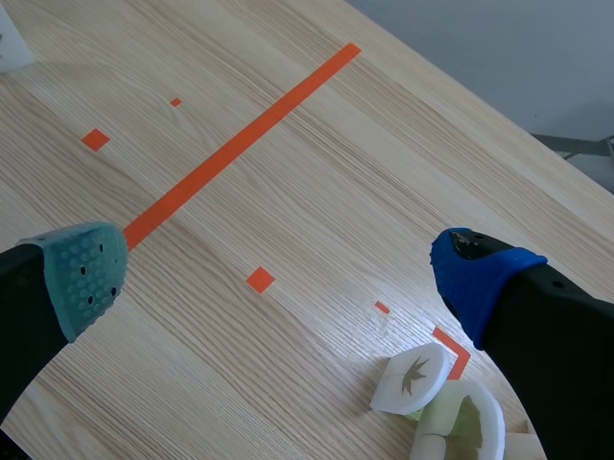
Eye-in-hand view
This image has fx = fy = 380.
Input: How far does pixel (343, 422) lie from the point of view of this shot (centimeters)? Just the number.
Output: 33
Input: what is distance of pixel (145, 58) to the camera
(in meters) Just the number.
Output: 0.42
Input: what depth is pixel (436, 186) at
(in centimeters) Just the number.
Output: 44
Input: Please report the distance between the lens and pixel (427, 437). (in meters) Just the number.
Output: 0.31
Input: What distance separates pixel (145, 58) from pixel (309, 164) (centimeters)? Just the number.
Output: 22
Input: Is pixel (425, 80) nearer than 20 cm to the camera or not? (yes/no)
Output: No
